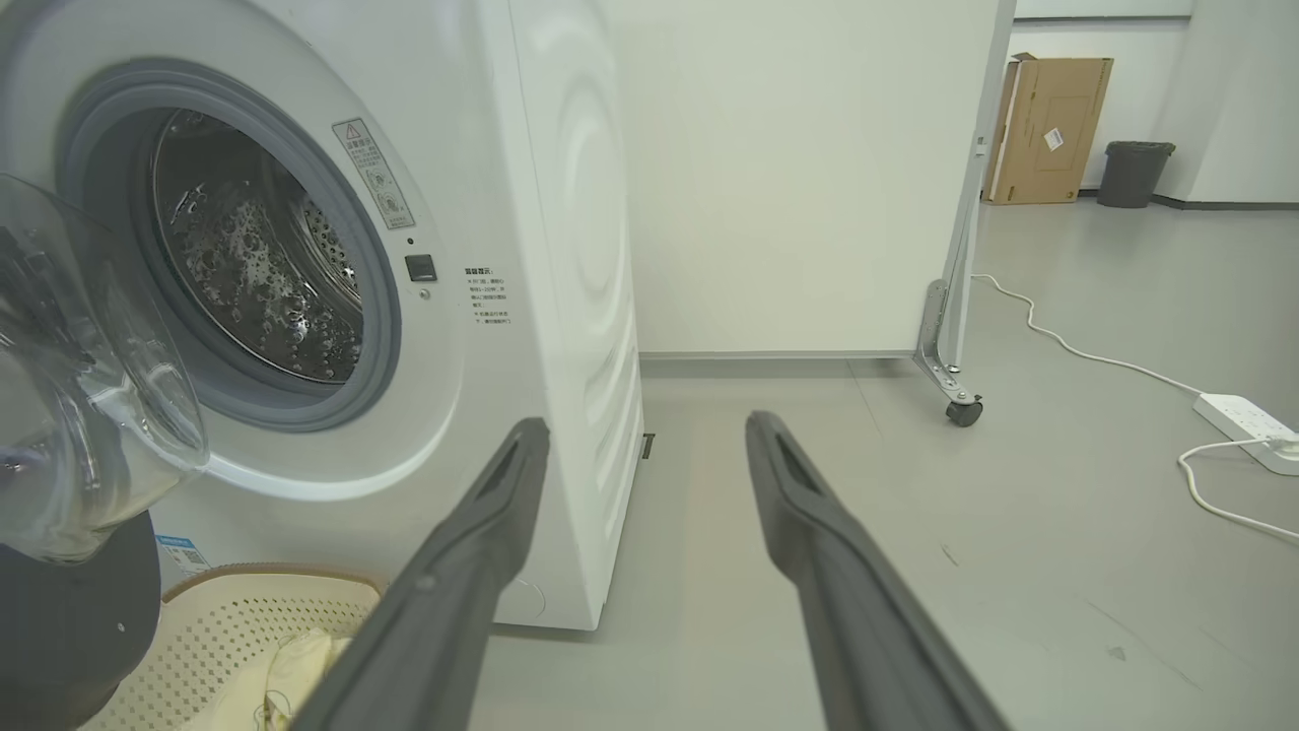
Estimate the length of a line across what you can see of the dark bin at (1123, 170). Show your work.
Physical span ≈ 24.3 cm
Endpoints: (1105, 167), (1157, 178)
Span in the image = sqrt((1157 - 1105)^2 + (178 - 167)^2) = 53 px
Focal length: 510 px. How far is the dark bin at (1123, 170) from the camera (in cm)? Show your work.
Distance = focal length * physical span / span in the image = 510 * 24.3 / 53 = 233.8 cm
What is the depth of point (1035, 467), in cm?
81.8
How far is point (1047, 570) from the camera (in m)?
0.64
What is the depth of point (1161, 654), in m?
0.53
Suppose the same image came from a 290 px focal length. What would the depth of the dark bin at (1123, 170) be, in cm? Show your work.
Distance = focal length * physical span / span in the image = 290 * 24.3 / 53 = 133.0 cm
